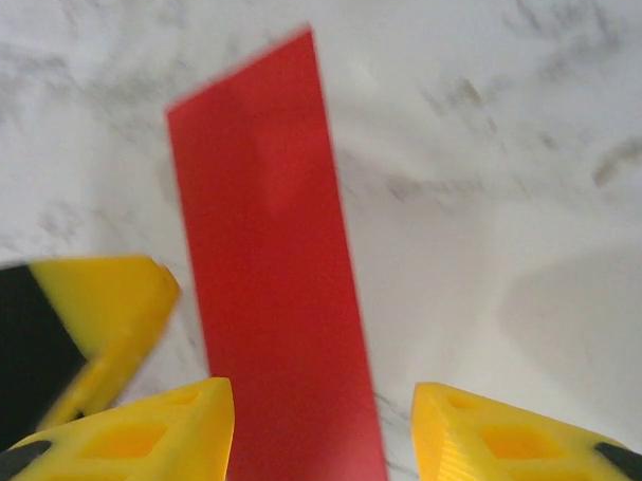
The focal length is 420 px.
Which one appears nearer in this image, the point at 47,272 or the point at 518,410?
the point at 518,410

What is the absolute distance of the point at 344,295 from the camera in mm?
153

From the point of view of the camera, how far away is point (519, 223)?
11.2cm

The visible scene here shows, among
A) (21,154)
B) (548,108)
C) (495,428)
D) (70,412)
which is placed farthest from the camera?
(21,154)

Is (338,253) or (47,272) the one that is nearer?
(47,272)

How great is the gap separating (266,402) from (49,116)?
27.5 cm

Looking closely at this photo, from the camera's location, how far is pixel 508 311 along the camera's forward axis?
4.59 inches

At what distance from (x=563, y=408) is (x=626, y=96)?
80 mm

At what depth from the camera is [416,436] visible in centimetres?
9.0

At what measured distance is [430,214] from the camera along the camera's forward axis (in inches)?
5.03

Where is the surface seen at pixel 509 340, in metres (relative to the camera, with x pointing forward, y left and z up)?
(0.117, -0.053, -0.028)

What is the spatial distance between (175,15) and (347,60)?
0.108m

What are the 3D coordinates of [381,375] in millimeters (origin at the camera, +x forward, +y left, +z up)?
(146, -21, -48)

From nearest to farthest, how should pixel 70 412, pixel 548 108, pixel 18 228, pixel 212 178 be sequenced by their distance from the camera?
pixel 548 108 → pixel 70 412 → pixel 212 178 → pixel 18 228

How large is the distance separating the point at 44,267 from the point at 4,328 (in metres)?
0.019

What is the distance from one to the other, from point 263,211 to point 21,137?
307 mm

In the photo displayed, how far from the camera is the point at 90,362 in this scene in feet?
0.395

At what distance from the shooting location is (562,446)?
0.063m

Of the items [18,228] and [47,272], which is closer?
[47,272]

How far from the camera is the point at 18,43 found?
0.334m

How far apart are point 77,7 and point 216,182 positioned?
0.174 meters

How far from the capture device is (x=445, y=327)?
12.9cm

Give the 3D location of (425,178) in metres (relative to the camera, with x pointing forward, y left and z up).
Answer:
(0.127, -0.032, 0.019)
